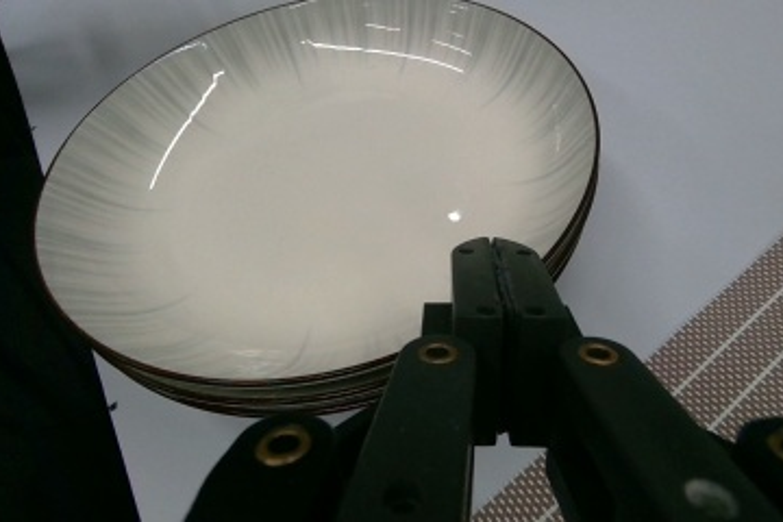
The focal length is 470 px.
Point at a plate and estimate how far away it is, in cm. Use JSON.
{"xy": [353, 135], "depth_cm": 20.9}
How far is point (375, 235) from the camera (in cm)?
17.9
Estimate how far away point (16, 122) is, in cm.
28.3
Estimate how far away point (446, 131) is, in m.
0.198
